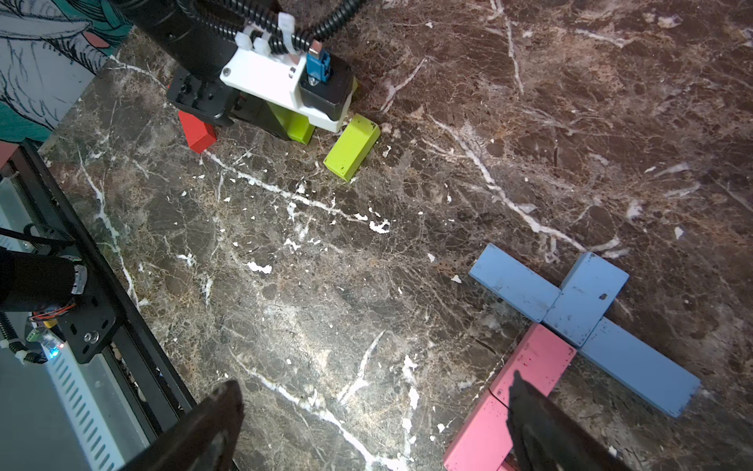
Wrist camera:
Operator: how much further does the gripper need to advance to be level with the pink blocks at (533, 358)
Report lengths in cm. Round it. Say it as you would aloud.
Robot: Eight centimetres.
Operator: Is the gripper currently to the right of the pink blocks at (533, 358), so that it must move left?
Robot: Nope.
